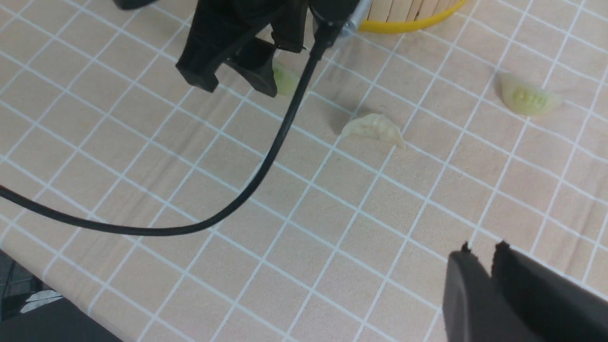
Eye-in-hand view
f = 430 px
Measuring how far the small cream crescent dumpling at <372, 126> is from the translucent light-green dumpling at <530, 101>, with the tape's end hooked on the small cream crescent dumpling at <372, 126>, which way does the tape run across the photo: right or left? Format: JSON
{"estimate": "right"}
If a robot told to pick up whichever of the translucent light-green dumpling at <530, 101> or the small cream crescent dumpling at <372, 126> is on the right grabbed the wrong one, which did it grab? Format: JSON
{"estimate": "the small cream crescent dumpling"}
